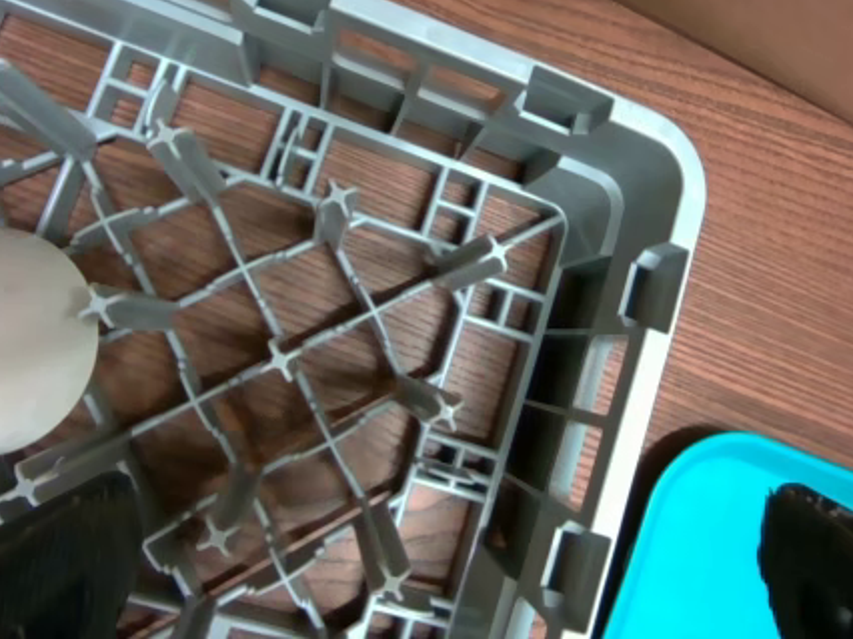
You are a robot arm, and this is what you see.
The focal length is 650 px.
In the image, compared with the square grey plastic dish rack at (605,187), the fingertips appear lower.
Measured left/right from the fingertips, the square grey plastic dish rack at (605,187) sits 2 inches right.
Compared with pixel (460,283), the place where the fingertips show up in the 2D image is lower.
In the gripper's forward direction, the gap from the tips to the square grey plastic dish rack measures 7 inches.
